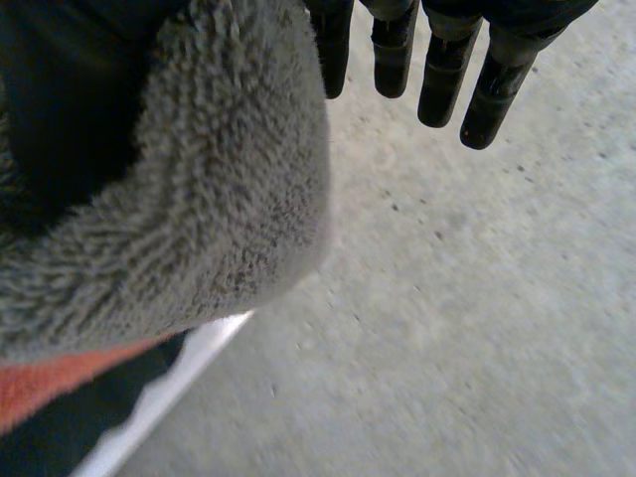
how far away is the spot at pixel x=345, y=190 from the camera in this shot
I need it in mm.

Approximately 563 millimeters.

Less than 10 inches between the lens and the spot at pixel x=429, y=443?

No.

